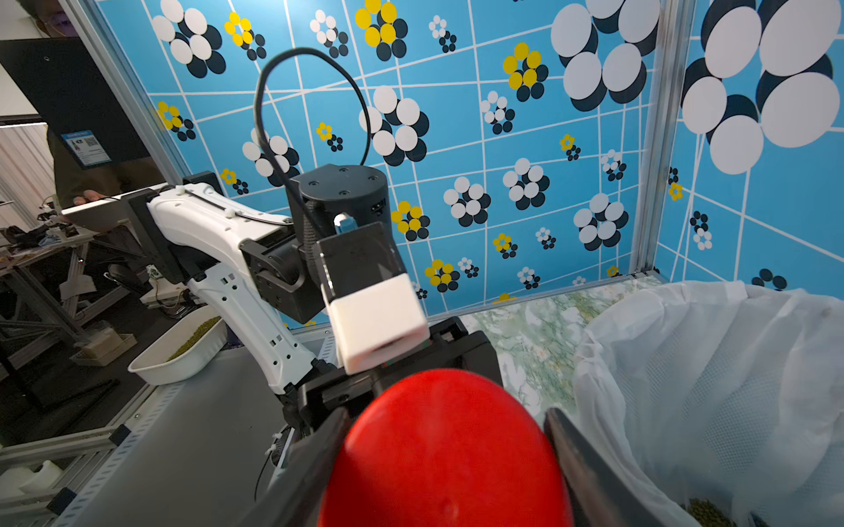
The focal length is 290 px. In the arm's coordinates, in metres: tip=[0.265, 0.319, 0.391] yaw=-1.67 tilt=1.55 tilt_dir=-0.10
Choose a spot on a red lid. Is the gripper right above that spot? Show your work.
Red lid: at (446, 456)
Spot straight below the gripper: (440, 425)
Error right in the image: about 0.003 m
Error up in the image: about -0.017 m
Image right, in the arm's axes = (cos(yaw), sin(yaw)) = (cos(-1.67), sin(-1.67)) = (-0.099, -0.995)
Image up, in the arm's axes = (-sin(yaw), cos(yaw)) = (0.995, -0.099)
Move = error right * image right + error up * image up = 0.003 * (-0.099, -0.995) + (-0.017) * (0.995, -0.099) = (-0.017, -0.001) m
New position = tip + move = (0.265, 0.319) + (-0.017, -0.001) = (0.248, 0.318) m
Length of the move = sqrt((-0.017)^2 + (-0.001)^2) = 0.017 m
Lined up (within 0.02 m)? 0.017 < 0.02, so yes
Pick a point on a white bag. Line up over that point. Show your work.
White bag: at (710, 368)
Spot straight below the gripper: (440, 425)
Error right in the image: about 0.252 m
Error up in the image: about 0.157 m
Image right, in the arm's axes = (cos(yaw), sin(yaw)) = (cos(-1.67), sin(-1.67)) = (-0.099, -0.995)
Image up, in the arm's axes = (-sin(yaw), cos(yaw)) = (0.995, -0.099)
Move = error right * image right + error up * image up = 0.252 * (-0.099, -0.995) + 0.157 * (0.995, -0.099) = (0.131, -0.266) m
New position = tip + move = (0.265, 0.319) + (0.131, -0.266) = (0.396, 0.053) m
Length of the move = sqrt(0.131^2 + (-0.266)^2) = 0.297 m
Lined up to begin with (within 0.02 m)? 0.297 >= 0.02, so no
